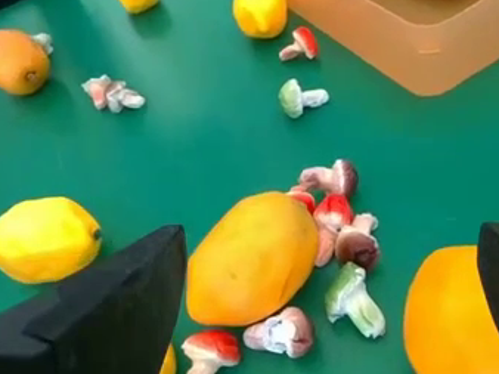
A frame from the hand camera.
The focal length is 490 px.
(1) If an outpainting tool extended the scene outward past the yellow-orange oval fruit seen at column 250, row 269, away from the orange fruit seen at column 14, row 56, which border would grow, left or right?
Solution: Right.
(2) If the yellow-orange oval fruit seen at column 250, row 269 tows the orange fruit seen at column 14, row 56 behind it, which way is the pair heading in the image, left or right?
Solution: Right.
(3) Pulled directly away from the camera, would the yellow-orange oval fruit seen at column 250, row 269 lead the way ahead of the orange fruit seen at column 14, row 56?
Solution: No.
